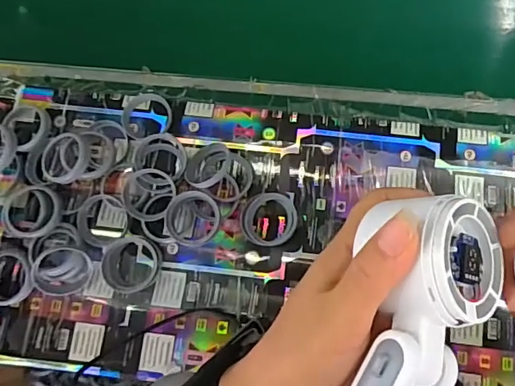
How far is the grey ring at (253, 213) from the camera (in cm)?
53.3
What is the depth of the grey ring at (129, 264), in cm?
52.6
